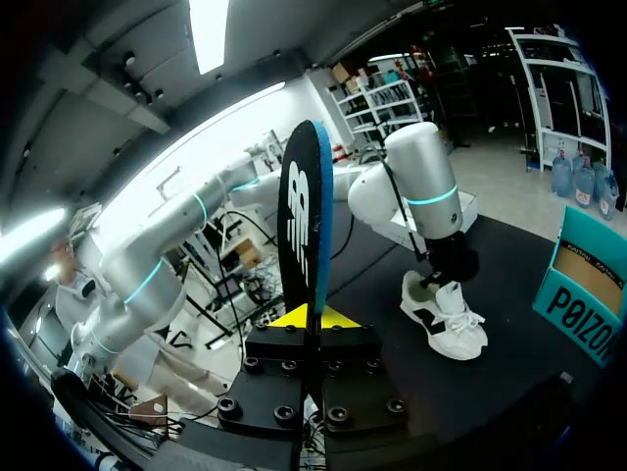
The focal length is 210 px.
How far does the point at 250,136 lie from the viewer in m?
4.158

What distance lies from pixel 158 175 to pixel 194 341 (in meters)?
3.733

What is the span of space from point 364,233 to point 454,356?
67.1 centimetres

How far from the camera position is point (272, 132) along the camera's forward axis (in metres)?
1.520

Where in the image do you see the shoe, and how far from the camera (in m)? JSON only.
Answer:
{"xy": [446, 319], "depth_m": 0.361}

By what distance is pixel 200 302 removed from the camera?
1973 mm

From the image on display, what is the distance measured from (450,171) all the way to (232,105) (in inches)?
191.40

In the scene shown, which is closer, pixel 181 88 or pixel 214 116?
pixel 181 88

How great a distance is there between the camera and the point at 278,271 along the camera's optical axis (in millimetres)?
2373

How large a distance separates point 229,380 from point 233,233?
357.5cm

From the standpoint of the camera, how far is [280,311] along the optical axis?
5.996 feet

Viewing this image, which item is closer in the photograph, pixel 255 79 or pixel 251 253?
pixel 251 253

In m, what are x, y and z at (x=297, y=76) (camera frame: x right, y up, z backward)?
(-0.447, 3.787, -4.022)

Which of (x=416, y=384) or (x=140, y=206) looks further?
(x=140, y=206)

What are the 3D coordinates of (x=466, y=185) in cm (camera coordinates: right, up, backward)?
(184.1, 55.4, -199.7)

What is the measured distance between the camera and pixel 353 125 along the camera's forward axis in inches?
189.99

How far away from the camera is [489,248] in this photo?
0.502 metres

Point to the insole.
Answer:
(306, 221)

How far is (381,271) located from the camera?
69.4 cm
